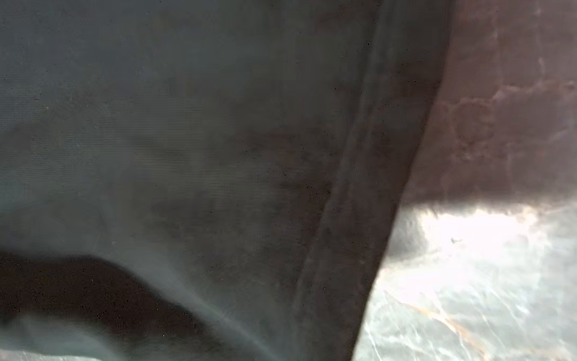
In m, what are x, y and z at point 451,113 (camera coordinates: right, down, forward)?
(0.056, -0.021, 0.120)

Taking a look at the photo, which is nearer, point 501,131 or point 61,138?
point 501,131

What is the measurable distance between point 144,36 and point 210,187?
57mm

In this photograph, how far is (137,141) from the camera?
15.4 centimetres

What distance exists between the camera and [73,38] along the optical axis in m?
0.154

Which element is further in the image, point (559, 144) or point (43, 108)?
point (43, 108)

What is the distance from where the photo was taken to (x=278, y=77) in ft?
0.419

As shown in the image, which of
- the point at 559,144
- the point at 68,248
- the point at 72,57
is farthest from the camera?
the point at 68,248

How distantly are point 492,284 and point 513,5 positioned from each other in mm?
91

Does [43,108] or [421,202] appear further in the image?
[43,108]

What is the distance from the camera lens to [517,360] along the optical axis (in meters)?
0.136

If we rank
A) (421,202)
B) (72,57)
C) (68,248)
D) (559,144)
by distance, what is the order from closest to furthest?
(559,144) → (421,202) → (72,57) → (68,248)

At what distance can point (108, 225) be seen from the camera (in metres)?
0.175

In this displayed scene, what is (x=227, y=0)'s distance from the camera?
4.84 inches

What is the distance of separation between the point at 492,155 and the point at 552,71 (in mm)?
28

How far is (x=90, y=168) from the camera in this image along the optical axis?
170 mm

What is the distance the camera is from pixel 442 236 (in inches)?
5.26

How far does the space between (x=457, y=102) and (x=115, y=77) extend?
0.423 feet

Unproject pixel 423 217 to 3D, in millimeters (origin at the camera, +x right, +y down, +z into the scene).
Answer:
(52, 14, 135)

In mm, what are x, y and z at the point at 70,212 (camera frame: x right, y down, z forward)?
(-106, 15, 185)

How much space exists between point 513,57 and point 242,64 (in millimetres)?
87

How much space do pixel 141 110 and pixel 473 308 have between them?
0.499ft

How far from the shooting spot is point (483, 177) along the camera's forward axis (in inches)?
4.78
